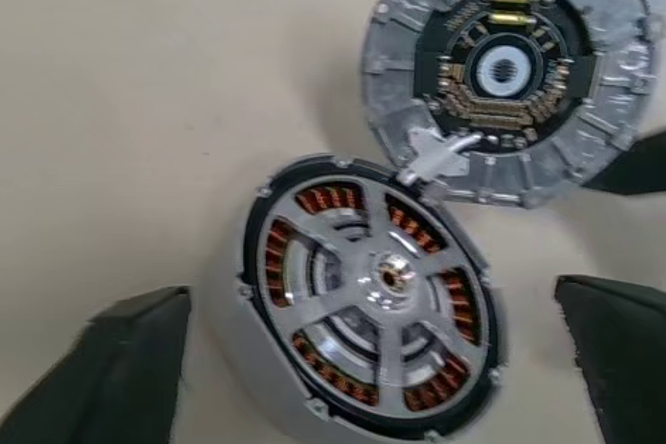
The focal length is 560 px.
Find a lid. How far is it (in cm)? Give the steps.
Position in the image: (511, 54)
Edge pixels: (363, 44), (654, 72)
Apparent size = sqrt((654 - 363)**2 + (72 - 44)**2) = 292 px
Actual size ~ 8.3 cm
Depth = focal length * actual size / apparent size = 560 * 8.3 / 292 = 15.9 cm
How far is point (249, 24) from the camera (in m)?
0.215
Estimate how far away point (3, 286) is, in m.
0.129
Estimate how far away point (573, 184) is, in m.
0.169
